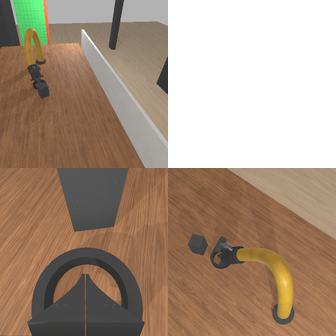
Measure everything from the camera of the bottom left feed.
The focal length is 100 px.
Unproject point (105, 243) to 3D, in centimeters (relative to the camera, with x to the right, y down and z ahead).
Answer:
(3.0, -1.2, 14.4)

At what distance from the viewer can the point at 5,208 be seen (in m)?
0.197

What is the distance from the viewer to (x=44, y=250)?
0.148 m

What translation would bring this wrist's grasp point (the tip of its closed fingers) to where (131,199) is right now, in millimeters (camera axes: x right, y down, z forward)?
(80, -120, 70)

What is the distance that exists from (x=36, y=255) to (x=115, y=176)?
0.132 metres

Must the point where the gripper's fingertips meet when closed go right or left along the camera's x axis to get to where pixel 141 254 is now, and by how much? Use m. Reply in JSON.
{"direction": "right", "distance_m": 0.072}

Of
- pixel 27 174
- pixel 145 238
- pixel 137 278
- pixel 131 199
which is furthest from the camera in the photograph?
pixel 27 174

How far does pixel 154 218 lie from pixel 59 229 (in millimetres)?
146

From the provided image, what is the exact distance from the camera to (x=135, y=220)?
0.514 feet

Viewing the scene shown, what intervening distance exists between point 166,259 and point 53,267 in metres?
0.135

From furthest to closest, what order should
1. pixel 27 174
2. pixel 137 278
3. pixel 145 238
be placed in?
pixel 27 174 > pixel 145 238 > pixel 137 278

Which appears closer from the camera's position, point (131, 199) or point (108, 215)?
point (108, 215)

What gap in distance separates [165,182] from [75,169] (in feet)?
0.650

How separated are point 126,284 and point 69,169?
111 mm

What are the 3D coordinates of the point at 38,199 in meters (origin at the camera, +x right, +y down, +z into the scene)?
(-0.089, -0.102, 0.200)

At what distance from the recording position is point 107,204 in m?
0.118

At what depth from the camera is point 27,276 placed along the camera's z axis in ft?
0.434

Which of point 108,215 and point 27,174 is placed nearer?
point 108,215

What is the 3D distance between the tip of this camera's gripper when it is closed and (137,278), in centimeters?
6.2

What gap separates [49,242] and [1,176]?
25.4 cm

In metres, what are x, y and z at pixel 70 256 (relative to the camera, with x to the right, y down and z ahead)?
(-0.014, 0.005, 0.113)

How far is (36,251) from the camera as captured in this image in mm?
148

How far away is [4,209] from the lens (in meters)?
0.197

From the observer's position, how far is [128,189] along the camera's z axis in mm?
190

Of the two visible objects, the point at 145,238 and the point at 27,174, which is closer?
the point at 145,238

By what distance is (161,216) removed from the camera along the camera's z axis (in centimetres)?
15.6
